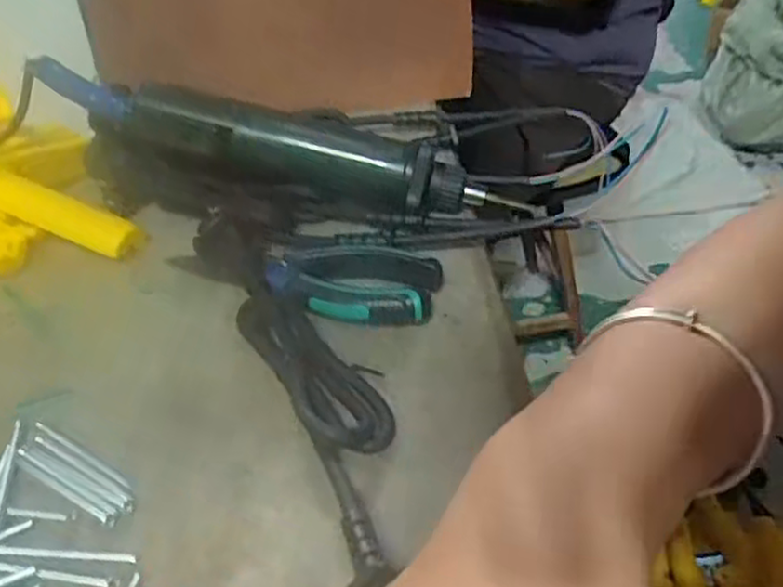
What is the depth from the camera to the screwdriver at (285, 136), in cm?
44.2
